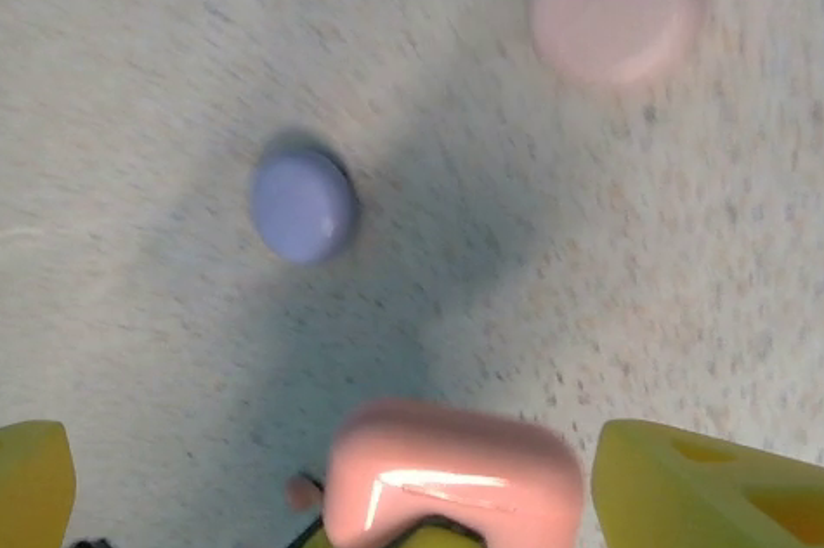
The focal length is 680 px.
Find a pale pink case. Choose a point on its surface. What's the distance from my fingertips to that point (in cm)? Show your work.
Where the fingertips would meet: at (331, 455), depth ≈ 9.3 cm
Pale pink case: at (410, 460), depth ≈ 15.1 cm
Forward = object depth - fingertip depth = 15.1 - 9.3 = 5.8 cm
Right of the fingertips ≈ 1.8 cm
Down from the fingertips ≈ 2.3 cm
Total distance = √(forward² + right² + down²) = √(5.8² + 1.8² + 2.3²) = 6.5 cm
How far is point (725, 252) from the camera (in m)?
0.204
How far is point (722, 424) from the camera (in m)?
0.216
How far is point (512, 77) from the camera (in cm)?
23.2
